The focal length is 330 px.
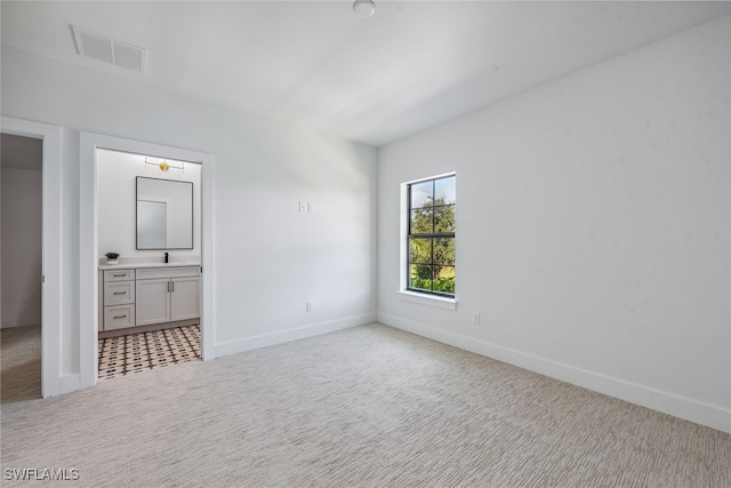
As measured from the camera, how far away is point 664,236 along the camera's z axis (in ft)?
7.56

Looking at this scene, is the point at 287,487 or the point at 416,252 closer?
the point at 287,487

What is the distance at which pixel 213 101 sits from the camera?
3324 millimetres

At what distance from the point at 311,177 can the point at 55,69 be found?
242 centimetres

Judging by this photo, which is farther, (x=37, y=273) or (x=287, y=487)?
(x=37, y=273)

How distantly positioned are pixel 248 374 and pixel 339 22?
291cm

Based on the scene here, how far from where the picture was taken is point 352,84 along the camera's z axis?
297 cm

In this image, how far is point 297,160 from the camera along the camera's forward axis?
401 cm

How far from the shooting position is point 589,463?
1769 mm

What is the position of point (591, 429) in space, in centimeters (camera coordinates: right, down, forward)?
(145, 119, 209)

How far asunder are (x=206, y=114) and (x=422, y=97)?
2.20m

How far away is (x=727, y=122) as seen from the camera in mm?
2062

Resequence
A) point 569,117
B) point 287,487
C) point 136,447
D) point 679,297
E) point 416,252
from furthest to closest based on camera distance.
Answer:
point 416,252 → point 569,117 → point 679,297 → point 136,447 → point 287,487

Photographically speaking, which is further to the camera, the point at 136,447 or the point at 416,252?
the point at 416,252

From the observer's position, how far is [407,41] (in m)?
2.35

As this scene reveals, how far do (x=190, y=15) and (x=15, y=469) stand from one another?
2774 millimetres

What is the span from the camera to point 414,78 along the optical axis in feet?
9.38

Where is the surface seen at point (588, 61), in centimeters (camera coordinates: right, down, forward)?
(177, -145, 258)

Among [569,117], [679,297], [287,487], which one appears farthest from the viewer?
[569,117]

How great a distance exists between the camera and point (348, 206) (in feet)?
14.8

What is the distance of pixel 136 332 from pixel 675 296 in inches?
224

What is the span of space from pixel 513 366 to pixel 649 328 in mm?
1152

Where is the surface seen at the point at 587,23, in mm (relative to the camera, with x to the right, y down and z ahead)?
(1461, -1450, 2143)
